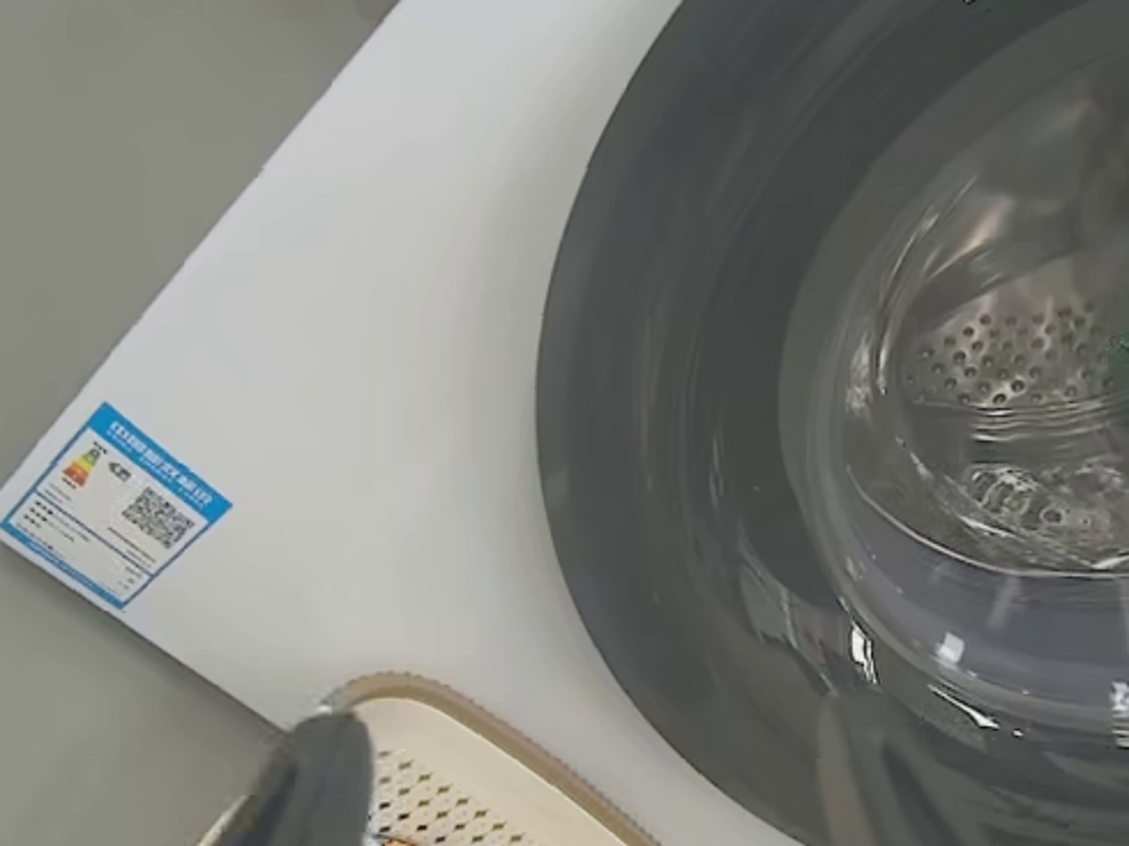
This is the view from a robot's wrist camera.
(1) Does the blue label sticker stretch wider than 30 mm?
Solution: yes
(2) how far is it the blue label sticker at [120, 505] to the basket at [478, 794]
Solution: 212 mm
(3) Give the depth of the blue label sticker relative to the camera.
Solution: 487 mm
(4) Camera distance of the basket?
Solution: 560 mm
